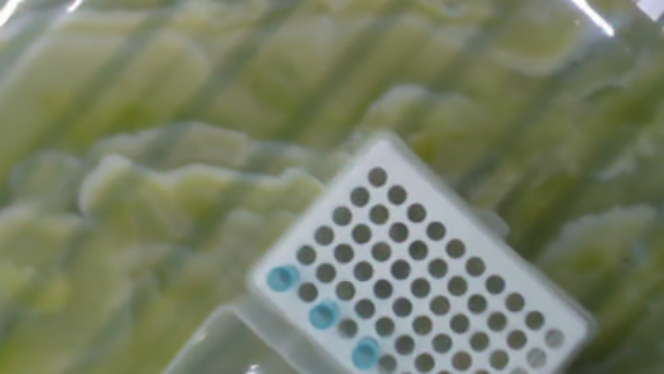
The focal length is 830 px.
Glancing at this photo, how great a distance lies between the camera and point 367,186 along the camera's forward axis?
0.33 meters

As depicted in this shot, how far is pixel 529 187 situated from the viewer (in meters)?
0.38

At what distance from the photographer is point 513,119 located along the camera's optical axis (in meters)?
0.38

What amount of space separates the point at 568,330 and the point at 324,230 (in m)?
0.10

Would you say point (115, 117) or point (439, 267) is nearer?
point (439, 267)

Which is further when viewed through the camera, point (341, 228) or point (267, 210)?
point (267, 210)

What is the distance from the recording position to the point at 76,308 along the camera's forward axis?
0.40m

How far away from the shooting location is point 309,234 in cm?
33.3

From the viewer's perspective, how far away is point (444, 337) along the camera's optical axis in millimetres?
328

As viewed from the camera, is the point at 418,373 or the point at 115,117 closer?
the point at 418,373

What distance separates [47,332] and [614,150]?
0.27 meters

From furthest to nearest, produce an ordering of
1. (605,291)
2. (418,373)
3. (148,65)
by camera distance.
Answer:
(148,65) → (605,291) → (418,373)

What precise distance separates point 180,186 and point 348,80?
0.09 metres

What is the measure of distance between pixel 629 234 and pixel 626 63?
79 mm

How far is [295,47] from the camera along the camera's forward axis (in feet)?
1.29

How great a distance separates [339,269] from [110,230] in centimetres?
12.4

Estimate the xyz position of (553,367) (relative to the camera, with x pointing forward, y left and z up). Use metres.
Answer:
(0.323, -0.088, -0.071)

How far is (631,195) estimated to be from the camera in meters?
0.38

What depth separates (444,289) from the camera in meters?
0.33

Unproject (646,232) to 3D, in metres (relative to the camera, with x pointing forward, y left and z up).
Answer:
(0.374, -0.145, -0.021)

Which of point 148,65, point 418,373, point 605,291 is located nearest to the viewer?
point 418,373

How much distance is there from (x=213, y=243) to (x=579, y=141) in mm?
176

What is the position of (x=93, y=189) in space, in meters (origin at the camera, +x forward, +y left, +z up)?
(0.400, 0.109, -0.001)
